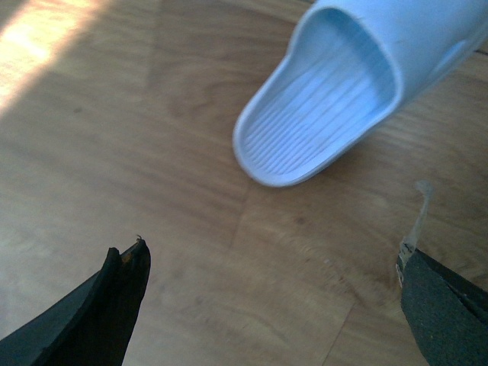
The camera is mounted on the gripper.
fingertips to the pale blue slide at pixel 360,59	0.185 meters.
